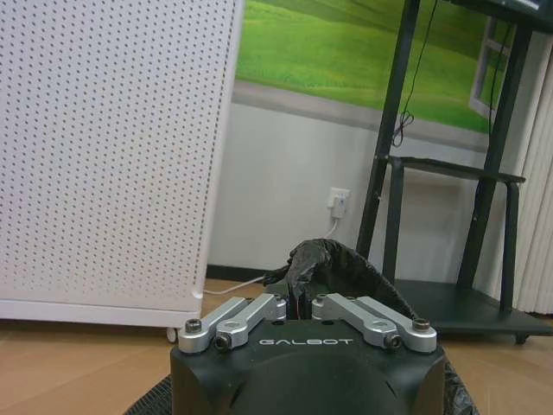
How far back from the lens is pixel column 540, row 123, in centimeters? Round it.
~139 cm
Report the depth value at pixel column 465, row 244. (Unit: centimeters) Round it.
~149 cm
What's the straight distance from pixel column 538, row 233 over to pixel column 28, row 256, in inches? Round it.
~72 in
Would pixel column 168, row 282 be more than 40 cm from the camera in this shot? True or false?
True
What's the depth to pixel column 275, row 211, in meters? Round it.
~1.37 m
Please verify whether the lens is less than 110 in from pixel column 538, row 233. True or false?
True
